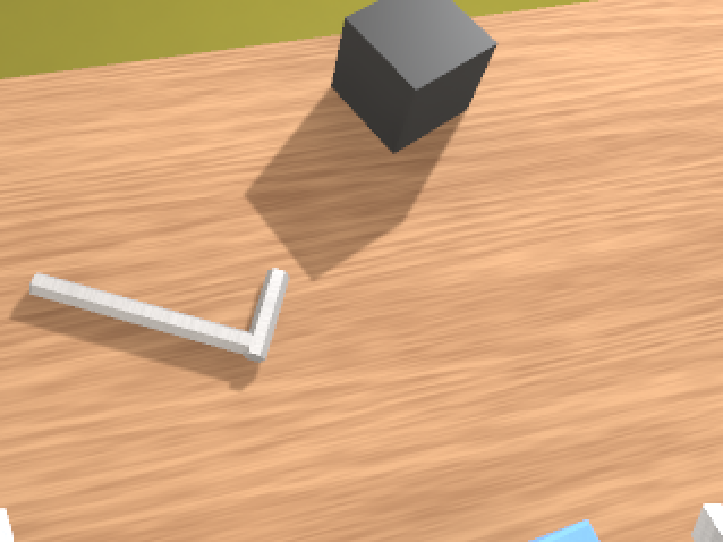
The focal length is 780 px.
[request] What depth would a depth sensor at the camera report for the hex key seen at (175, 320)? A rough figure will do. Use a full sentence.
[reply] The camera sees the hex key seen at (175, 320) at a depth of 22 centimeters.
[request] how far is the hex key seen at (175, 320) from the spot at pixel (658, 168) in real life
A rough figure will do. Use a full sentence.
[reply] Measured point to point, the spot at pixel (658, 168) and the hex key seen at (175, 320) are 17 centimeters apart.
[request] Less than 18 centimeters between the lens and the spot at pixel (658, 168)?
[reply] no
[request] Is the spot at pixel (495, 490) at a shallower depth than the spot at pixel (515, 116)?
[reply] yes
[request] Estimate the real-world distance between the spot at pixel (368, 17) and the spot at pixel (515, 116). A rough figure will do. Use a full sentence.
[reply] The estimated distance from the spot at pixel (515, 116) to the spot at pixel (368, 17) is 7 centimeters.
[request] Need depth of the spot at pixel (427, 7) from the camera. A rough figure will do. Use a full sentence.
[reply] The depth at the spot at pixel (427, 7) is 24 centimeters.
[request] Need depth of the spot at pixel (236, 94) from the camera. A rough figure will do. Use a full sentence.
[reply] The camera sees the spot at pixel (236, 94) at a depth of 26 centimeters.
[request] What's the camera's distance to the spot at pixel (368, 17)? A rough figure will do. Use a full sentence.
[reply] The range from the camera to the spot at pixel (368, 17) is 24 centimeters.
